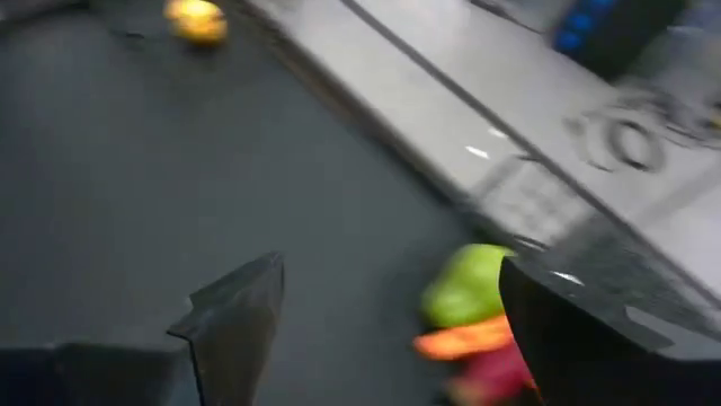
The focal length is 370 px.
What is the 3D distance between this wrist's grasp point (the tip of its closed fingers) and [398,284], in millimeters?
292

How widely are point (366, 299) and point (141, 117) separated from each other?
1.124ft

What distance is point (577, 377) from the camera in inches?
2.94

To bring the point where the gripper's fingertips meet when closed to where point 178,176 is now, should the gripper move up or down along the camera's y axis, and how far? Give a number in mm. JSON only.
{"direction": "up", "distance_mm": 50}

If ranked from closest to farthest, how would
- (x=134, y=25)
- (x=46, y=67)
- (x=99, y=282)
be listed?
1. (x=99, y=282)
2. (x=46, y=67)
3. (x=134, y=25)

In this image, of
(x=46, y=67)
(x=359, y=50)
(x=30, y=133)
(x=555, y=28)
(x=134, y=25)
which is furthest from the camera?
(x=555, y=28)

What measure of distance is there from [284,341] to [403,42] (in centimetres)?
187.6

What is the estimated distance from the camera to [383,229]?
0.422m

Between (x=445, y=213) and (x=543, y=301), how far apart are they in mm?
366

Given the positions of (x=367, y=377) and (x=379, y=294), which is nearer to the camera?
(x=367, y=377)

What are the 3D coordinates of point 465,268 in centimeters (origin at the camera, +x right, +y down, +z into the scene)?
(10.0, 6.3, 35.7)

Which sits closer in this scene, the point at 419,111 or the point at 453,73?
the point at 419,111

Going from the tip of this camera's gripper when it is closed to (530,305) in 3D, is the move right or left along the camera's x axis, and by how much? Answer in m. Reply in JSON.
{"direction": "right", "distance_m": 0.031}

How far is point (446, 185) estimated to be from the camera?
44.7 cm

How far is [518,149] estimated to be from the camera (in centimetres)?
166.9

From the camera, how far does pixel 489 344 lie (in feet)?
1.106

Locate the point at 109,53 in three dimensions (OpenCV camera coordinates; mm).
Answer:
(-332, -198, 474)

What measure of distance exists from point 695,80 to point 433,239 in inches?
95.70

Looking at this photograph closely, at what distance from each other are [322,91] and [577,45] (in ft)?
7.050

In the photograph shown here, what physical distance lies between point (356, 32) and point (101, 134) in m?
1.656

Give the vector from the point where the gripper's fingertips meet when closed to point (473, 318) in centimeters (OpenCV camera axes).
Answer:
(9.4, 8.9, 23.7)

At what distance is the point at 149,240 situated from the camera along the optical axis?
36.9 centimetres

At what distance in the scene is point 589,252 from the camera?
0.435 m

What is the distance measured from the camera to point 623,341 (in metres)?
0.063

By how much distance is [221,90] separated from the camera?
18.74 inches

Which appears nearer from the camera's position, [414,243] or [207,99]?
[414,243]

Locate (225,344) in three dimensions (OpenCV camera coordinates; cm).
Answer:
(-2.6, 2.6, 6.9)
